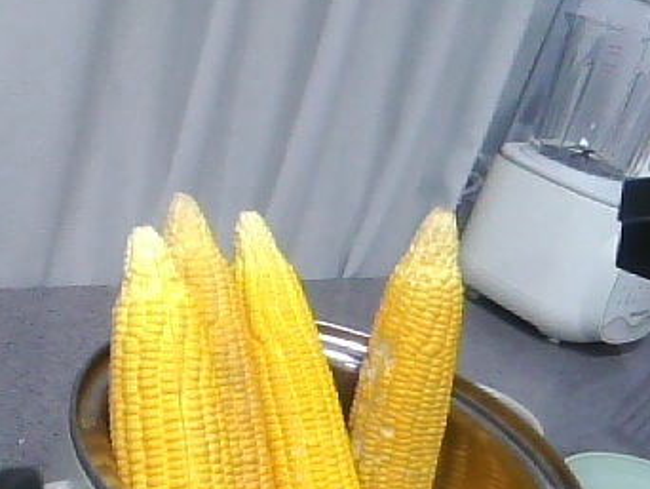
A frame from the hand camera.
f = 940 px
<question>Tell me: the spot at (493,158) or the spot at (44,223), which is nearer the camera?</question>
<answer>I'd say the spot at (44,223).</answer>
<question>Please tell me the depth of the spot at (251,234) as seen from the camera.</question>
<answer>42.4 centimetres.</answer>
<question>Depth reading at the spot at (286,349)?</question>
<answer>About 45.9 centimetres from the camera.</answer>
